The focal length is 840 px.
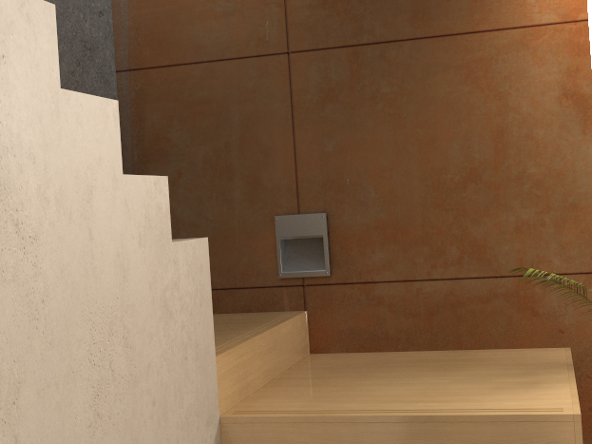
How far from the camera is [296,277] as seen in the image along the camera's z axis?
3.51 metres

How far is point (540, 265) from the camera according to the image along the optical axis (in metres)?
3.24

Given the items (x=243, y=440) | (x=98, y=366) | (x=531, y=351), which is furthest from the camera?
(x=531, y=351)

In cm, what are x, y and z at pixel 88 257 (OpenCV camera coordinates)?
(-46, 8, 191)

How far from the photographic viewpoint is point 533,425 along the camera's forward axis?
230 cm

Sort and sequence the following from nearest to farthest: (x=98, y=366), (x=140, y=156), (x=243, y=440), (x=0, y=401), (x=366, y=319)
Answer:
(x=0, y=401), (x=98, y=366), (x=243, y=440), (x=366, y=319), (x=140, y=156)

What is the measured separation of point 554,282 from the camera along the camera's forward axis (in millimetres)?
2906

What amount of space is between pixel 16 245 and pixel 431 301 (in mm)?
2043

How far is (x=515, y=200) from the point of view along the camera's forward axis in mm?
3260

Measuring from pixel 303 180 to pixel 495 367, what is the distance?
111cm

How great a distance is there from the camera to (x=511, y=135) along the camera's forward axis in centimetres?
326

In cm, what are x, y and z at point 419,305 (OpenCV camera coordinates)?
(50, 34, 338)

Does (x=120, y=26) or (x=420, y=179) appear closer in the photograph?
(x=420, y=179)

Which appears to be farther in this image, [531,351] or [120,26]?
[120,26]

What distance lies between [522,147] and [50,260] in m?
2.06

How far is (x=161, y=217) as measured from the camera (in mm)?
2263

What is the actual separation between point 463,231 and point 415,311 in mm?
376

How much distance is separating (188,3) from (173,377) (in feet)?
6.27

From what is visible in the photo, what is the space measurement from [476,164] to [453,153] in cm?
10

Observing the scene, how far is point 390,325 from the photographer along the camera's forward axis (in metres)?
3.42

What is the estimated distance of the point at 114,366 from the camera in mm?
1990

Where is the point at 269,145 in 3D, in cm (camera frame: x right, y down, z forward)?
(-11, -32, 354)
